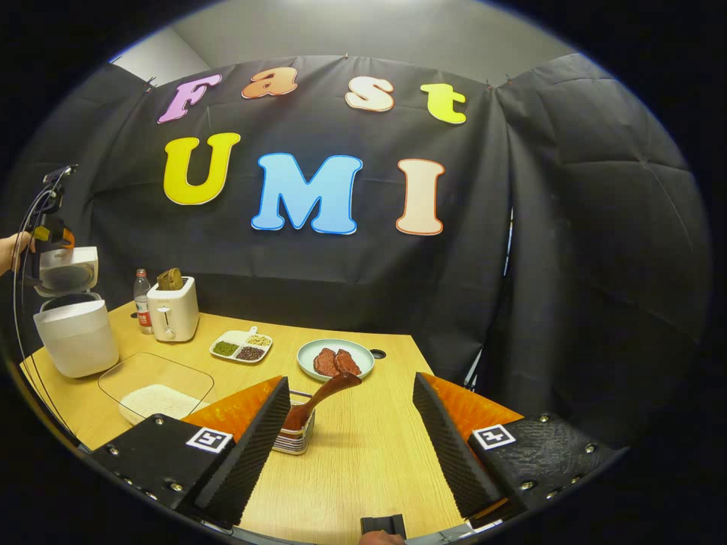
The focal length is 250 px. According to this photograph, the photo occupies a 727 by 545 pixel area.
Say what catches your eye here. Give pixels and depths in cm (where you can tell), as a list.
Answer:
- small clear chopstick holder [297, 437]
- white rice cooker [75, 344]
- light wooden table [363, 455]: 29.3 cm
- small plastic bottle [143, 302]: 49.5 cm
- dark brown wooden spoon [321, 395]: 29.1 cm

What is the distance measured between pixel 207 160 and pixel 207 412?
96.9cm

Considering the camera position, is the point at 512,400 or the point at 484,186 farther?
the point at 484,186

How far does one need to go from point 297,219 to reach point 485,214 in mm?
680

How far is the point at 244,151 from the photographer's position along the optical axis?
0.706m

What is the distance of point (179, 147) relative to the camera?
623 mm

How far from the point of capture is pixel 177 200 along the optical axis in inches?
26.78

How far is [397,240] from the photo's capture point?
2.720 ft

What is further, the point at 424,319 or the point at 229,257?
the point at 424,319

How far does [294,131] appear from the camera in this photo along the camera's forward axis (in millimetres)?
727

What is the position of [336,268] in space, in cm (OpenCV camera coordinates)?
(-9.2, -1.6, 82.2)

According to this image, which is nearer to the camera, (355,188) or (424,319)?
(355,188)

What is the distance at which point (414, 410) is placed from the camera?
0.424 meters

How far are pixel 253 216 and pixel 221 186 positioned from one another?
0.628 feet

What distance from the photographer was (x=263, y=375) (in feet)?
1.632

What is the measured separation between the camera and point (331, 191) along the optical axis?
2.573 ft

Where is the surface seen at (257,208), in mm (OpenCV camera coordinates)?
(-367, -255, 756)

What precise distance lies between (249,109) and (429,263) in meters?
0.993
